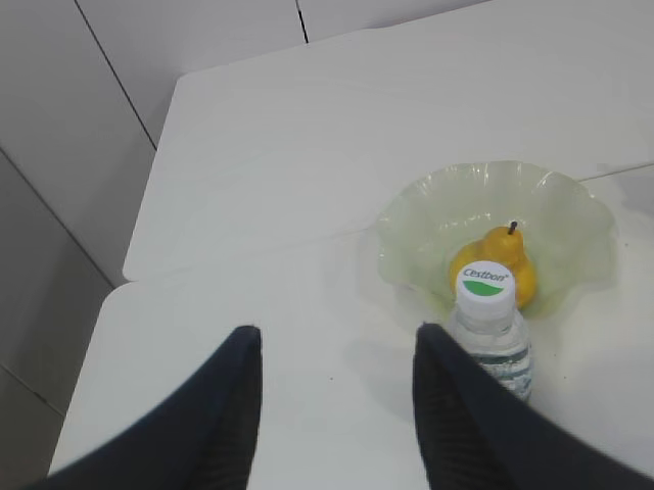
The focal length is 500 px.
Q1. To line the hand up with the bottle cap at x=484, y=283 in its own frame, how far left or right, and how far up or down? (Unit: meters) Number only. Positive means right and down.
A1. (0.085, 0.058)

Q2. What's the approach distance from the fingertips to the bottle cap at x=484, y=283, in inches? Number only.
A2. 6.0

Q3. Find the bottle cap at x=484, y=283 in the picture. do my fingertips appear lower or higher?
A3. lower

